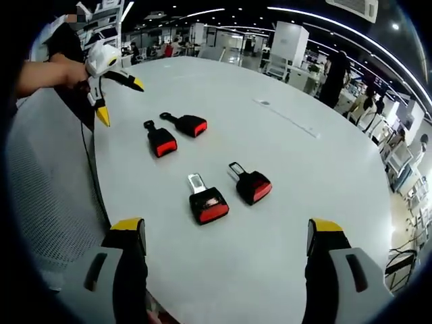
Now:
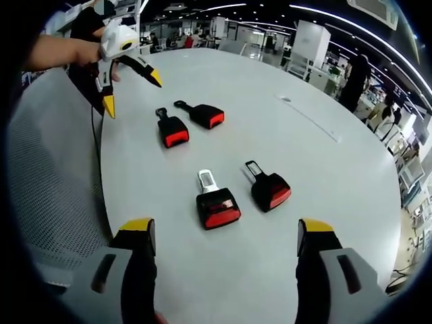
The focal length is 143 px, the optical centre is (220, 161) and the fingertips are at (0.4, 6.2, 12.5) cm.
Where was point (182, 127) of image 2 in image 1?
[170, 137]
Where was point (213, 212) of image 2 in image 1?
[205, 209]
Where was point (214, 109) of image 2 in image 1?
[198, 119]
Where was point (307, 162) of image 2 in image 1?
[286, 159]
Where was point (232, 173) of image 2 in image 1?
[218, 174]
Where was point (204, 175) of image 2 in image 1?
[193, 178]
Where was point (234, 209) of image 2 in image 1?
[223, 205]
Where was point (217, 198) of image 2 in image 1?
[207, 197]
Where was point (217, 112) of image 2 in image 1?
[200, 121]
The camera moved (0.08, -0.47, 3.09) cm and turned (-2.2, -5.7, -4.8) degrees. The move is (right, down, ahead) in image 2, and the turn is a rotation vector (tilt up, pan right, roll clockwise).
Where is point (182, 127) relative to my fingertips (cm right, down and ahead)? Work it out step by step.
Match in image 1: (170, 137)
Lens distortion: small
Corrected for the turn = (170, 137) rotated by (2.2, 5.7, 4.8) degrees = (187, 129)
Disparity in x = 187 - 182 = 5 px, too small to triangulate
Depth by eye: about 26.3 cm
Right of the camera: about -7.3 cm
Down from the camera: about -6.5 cm
Offset = (right, down, depth) - fingertips = (-7.3, -6.5, 26.3) - (0.4, 6.2, 12.5) = (-7.7, -12.7, 13.8) cm
Between the fingers? no
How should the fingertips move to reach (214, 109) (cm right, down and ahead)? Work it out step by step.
Match in image 1: (198, 119)
Lens distortion: small
Corrected for the turn = (198, 119) rotated by (2.2, 5.7, 4.8) degrees = (216, 112)
Disparity in y = 112 - 109 = 3 px, too small to triangulate
Depth by eye: about 32.2 cm
Right of the camera: about -1.3 cm
Down from the camera: about -12.1 cm
Offset = (right, down, depth) - fingertips = (-1.3, -12.1, 32.2) - (0.4, 6.2, 12.5) = (-1.7, -18.3, 19.7) cm
Between the fingers? no
